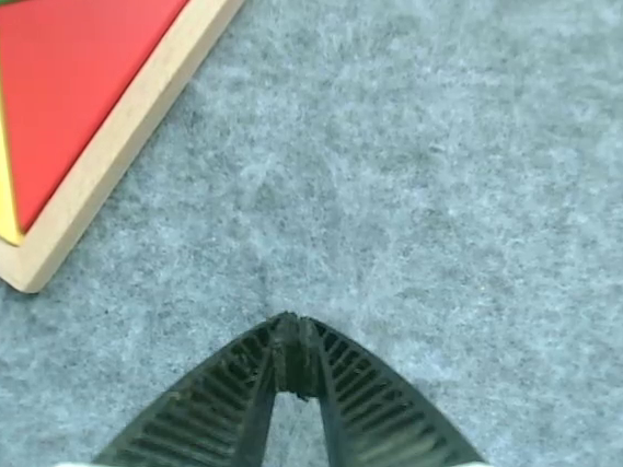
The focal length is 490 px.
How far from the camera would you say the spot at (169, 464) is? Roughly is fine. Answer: Around 8 cm.
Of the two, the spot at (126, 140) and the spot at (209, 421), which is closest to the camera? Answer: The spot at (209, 421).
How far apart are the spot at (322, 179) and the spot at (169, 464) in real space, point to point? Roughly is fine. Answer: Around 9 cm.
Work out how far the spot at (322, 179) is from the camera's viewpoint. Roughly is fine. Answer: Around 14 cm.
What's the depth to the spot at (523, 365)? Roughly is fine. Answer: Around 13 cm.
